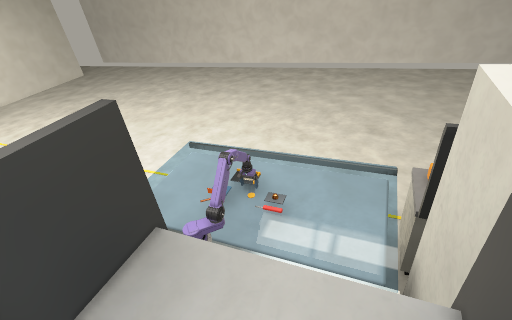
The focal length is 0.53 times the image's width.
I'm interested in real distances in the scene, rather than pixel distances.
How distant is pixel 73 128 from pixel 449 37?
7636 mm

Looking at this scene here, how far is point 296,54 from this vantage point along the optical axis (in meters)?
7.537

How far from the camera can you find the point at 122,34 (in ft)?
30.631

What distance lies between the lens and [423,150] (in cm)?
363.6

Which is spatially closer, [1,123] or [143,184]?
[143,184]

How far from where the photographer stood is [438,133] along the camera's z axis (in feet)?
12.919

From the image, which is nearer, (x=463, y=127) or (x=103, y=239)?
(x=103, y=239)

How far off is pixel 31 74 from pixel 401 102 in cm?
924.9

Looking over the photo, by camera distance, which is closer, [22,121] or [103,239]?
[103,239]

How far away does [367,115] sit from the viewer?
4.620 meters

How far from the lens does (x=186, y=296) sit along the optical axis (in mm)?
709

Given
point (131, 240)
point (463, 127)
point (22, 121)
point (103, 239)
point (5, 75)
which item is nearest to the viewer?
point (103, 239)

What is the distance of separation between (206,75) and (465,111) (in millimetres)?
7181

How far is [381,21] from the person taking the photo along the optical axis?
21.004 ft

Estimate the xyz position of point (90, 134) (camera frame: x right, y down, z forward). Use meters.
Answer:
(-0.396, -0.061, 0.665)

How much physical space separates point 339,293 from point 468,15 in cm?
740.0

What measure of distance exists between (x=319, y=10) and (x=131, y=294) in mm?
7456

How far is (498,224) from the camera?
0.502 meters

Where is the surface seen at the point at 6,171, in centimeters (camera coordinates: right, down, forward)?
(-46.5, 2.1, 51.9)

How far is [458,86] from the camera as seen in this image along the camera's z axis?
521.1 centimetres

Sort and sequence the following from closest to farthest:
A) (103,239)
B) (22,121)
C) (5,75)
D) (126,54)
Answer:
(103,239), (22,121), (5,75), (126,54)

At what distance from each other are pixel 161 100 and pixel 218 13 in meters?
3.274

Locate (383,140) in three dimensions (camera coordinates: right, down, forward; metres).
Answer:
(1.802, -0.276, 3.935)
